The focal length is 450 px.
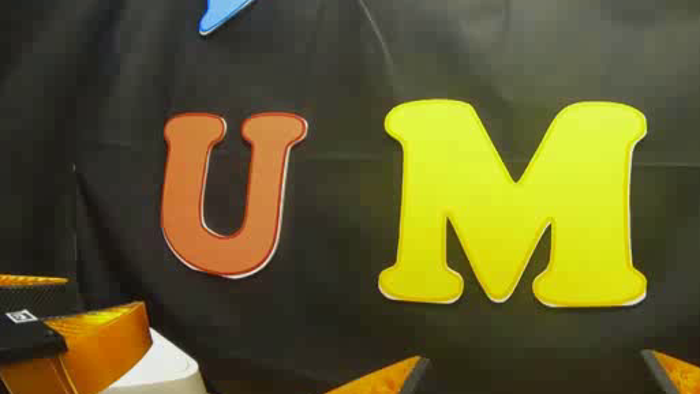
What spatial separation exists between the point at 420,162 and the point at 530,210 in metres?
0.16

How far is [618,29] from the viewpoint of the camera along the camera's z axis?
0.50m

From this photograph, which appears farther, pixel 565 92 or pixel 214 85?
pixel 214 85

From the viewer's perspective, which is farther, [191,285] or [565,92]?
[191,285]

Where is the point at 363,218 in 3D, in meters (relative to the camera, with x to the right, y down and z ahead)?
(0.018, 0.034, 0.616)

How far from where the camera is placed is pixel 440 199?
1.861 feet

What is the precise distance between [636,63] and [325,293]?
0.59 m

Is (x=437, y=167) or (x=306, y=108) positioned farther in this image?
(x=306, y=108)

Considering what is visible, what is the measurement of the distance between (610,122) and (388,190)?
320 mm

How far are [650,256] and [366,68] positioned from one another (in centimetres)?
51.3

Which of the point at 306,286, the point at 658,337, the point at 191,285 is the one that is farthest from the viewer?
the point at 191,285

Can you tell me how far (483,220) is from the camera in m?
0.54

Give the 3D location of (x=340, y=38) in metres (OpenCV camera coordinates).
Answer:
(-0.032, -0.287, 0.684)

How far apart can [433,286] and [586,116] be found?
0.33 metres

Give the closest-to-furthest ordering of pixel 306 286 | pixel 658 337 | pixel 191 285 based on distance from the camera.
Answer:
pixel 658 337, pixel 306 286, pixel 191 285

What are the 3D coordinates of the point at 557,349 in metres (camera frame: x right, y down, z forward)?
(0.251, 0.235, 0.496)

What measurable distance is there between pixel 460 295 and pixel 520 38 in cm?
42.0

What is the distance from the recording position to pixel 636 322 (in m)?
0.45

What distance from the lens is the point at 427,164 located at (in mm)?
580

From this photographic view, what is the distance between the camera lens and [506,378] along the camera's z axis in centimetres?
52.7

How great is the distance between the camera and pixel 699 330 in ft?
1.36

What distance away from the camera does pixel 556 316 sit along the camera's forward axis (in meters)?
0.50

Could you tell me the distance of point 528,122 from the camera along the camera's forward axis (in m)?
0.53
